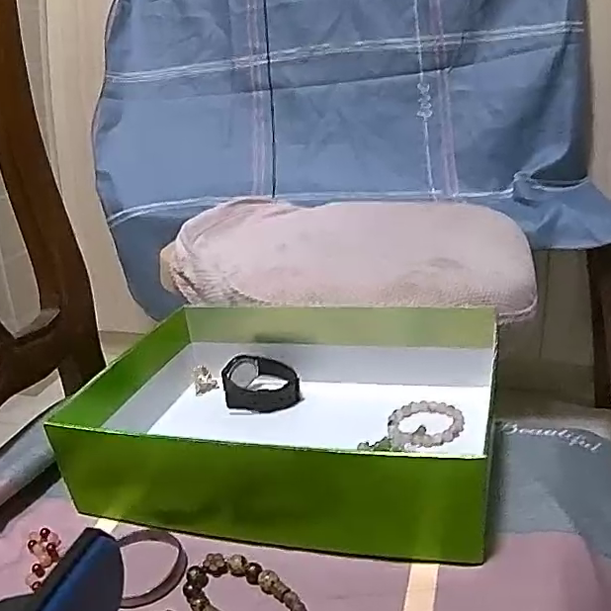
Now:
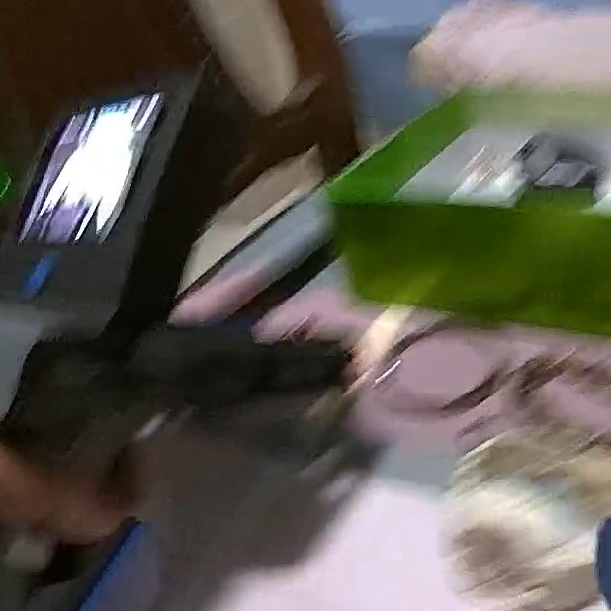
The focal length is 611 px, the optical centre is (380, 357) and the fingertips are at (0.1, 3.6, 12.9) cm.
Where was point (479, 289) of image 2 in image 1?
[170, 503]
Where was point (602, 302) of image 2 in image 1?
[268, 511]
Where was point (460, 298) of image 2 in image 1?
[155, 510]
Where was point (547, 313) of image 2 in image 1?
[224, 522]
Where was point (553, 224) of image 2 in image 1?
[227, 451]
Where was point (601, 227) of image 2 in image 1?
[266, 453]
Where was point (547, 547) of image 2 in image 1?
out of view
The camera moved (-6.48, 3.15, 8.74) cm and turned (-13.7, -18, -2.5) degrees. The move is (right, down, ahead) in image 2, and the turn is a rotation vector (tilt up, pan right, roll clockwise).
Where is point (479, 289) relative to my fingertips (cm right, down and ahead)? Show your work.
Match in image 1: (170, 503)
Lens distortion: too large to triangulate
Depth ≈ 29.3 cm
Right of the camera = (x - centre x) · depth / focal length = (479 - 380) · 29.3 / 611 = 4.7 cm
Down from the camera = (y - centre y) · depth / focal length = (289 - 357) · 29.3 / 611 = -3.3 cm
Offset = (right, down, depth) - fingertips = (4.7, -3.3, 29.3) - (0.1, 3.6, 12.9) = (4.6, -6.9, 16.4) cm
Between the fingers? no
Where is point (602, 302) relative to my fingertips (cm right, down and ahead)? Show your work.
Match in image 1: (268, 511)
Lens distortion: too large to triangulate
Depth ≈ 26.3 cm
Right of the camera ≈ 10.1 cm
Down from the camera ≈ -2.5 cm
Offset = (right, down, depth) - fingertips = (10.1, -2.5, 26.3) - (0.1, 3.6, 12.9) = (10.0, -6.1, 13.4) cm
Between the fingers? no
